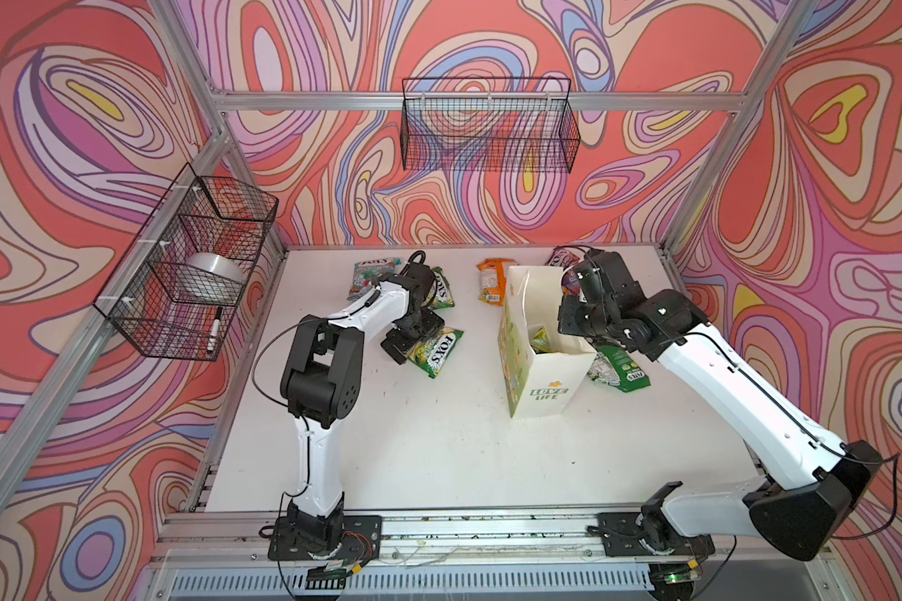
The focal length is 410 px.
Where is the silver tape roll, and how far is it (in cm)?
(211, 269), 75.4 cm
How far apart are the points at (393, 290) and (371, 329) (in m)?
0.10
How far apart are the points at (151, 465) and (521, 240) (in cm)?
104.1
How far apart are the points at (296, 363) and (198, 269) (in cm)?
29.6
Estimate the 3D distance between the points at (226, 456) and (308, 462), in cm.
38.4
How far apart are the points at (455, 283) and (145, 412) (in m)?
0.73
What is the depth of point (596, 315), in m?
0.60
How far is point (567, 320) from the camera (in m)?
0.67
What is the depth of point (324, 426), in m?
0.56
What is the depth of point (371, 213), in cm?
118.8
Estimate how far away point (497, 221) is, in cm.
122.4
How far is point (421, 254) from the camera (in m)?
0.91
